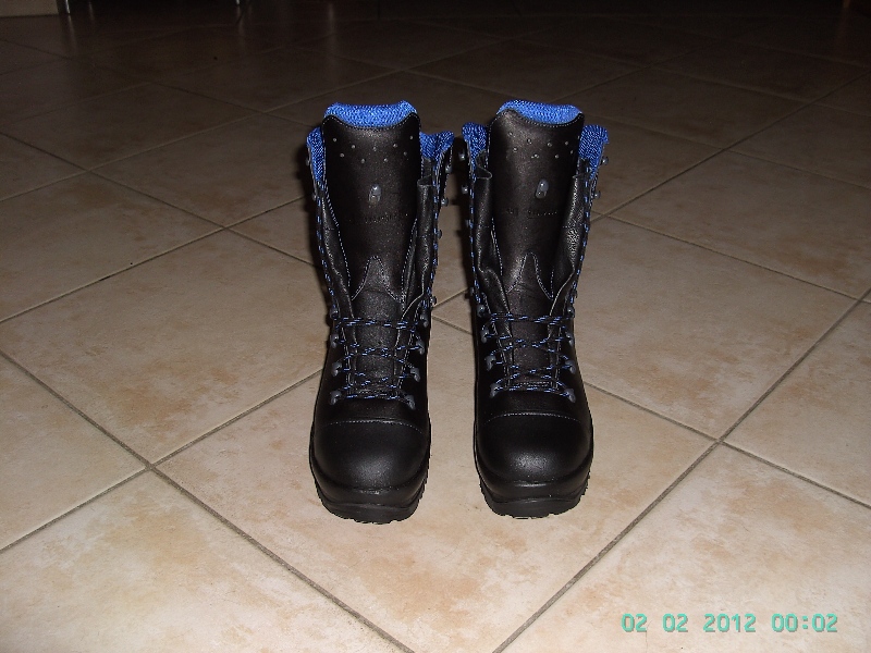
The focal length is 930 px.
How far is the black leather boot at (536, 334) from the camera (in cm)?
85.2
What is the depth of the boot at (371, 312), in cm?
87.6
